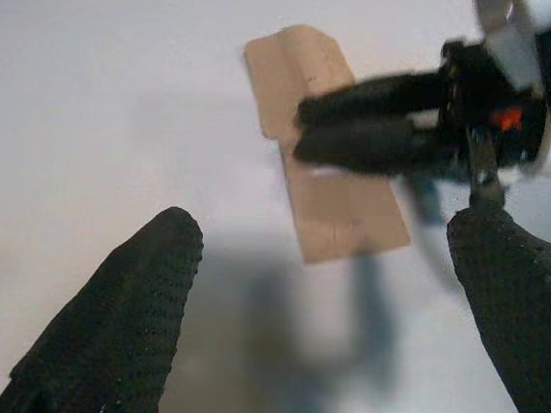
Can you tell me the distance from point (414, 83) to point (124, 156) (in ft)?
0.507

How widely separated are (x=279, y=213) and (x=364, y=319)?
2.53 inches

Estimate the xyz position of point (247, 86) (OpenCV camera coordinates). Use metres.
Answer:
(-0.017, -0.074, 0.240)

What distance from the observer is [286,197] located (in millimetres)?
199

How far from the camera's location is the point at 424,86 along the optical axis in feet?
0.594

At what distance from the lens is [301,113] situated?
0.214 m

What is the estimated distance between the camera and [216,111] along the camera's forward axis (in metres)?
0.230

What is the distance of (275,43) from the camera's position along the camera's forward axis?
25.4 cm

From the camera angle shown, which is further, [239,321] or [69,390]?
[239,321]

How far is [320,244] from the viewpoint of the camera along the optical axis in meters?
0.186

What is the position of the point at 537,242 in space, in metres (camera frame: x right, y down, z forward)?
(0.050, 0.007, 0.072)

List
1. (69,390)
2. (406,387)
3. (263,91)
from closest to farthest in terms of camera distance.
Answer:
(69,390)
(406,387)
(263,91)

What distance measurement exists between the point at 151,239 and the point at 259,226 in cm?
11.1

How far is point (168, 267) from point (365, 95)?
14.7cm

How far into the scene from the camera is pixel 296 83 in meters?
0.235

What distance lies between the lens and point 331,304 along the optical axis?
0.171 metres

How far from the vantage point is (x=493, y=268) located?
7.7cm

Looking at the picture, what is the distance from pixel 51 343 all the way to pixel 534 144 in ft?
0.539

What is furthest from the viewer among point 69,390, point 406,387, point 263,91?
point 263,91

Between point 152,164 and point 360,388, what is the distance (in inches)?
5.84

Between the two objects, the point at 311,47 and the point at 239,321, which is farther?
the point at 311,47

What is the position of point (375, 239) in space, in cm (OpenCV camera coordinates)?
(4.8, 1.6, 18.5)

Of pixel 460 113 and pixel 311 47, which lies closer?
pixel 460 113
